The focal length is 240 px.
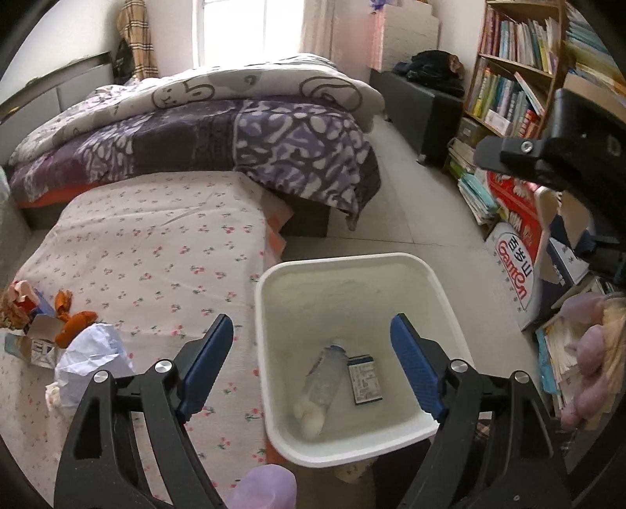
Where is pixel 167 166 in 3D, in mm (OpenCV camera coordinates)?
(-326, -201, 443)

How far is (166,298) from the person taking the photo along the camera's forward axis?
240mm

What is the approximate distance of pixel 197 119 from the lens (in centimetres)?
41.0

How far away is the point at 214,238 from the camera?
0.996ft

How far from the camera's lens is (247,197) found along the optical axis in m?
0.39

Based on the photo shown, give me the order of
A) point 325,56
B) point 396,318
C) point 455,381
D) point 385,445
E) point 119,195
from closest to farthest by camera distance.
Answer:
point 455,381 < point 396,318 < point 385,445 < point 119,195 < point 325,56

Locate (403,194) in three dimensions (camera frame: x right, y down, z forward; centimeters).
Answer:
(35.9, -24.5, 89.2)

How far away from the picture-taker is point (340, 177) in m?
0.46

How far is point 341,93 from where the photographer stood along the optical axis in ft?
1.54

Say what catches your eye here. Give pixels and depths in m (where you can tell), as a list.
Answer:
- small carton (37, 343)
- purple quilt (219, 132): 0.413 m
- small dark box (364, 379): 0.422 m
- printed cardboard box (516, 269): 0.558 m
- bookshelf (513, 74)
- clear plastic bottle (324, 378)

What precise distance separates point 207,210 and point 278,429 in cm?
30.7

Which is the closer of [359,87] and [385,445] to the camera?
[385,445]

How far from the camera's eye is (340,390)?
40.7cm

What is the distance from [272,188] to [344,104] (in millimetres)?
271

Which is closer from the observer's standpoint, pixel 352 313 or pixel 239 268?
pixel 239 268

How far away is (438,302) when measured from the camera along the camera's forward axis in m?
0.27

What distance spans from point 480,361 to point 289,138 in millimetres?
679

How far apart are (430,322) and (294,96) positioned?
0.54 m
